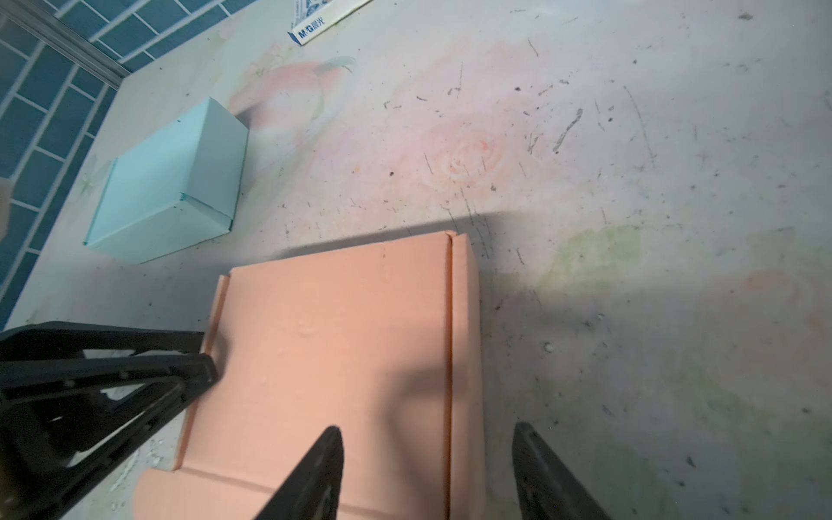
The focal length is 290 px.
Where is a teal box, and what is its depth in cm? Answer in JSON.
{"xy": [169, 197], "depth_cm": 23.9}
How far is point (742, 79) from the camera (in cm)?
13.8
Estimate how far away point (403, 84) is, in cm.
23.1
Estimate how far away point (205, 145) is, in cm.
25.5
